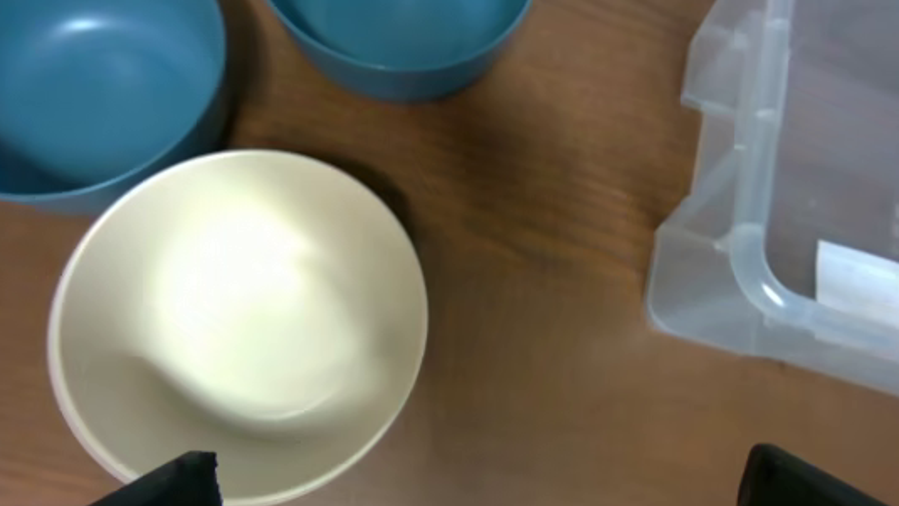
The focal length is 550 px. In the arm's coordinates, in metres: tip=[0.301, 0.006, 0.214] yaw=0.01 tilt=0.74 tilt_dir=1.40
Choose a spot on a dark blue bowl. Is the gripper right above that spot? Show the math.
Dark blue bowl: pixel (404, 37)
Going straight down, the gripper lands at: (403, 447)
Gap right in the picture ≈ -0.010 m
Gap up in the picture ≈ 0.272 m
Picture right, in the arm's axes = (cos(yaw), sin(yaw)) = (cos(0.01), sin(0.01)) = (1.000, 0.010)
Picture up, in the arm's axes = (-sin(yaw), cos(yaw)) = (-0.010, 1.000)
Move = gap right × picture right + gap up × picture up = -0.010 × (1.000, 0.010) + 0.272 × (-0.010, 1.000) = (-0.013, 0.272) m
Target = tip + move = (0.301, 0.006) + (-0.013, 0.272) = (0.288, 0.278) m
Length of the move = √((-0.013)² + 0.272²) = 0.272 m
Lined up (within 0.02 m)? 0.272 ≥ 0.02, so no
